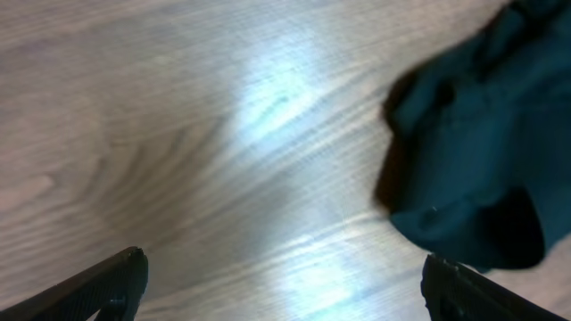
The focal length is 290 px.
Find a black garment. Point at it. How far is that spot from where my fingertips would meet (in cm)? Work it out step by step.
Where the fingertips would meet: pixel (283, 263), depth ≈ 9.5 cm
Black garment: pixel (483, 169), depth ≈ 25.9 cm
Forward = object depth − fingertip depth = 25.9 − 9.5 = 16.4 cm
Right of the fingertips ≈ 17.8 cm
Down from the fingertips ≈ -2.6 cm
Straight-line distance = √(forward² + right² + down²) = √(16.4² + 17.8² + (-2.6)²) = 24.3 cm
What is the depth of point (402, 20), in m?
0.25
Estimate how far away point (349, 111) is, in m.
0.25
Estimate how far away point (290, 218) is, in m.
0.25
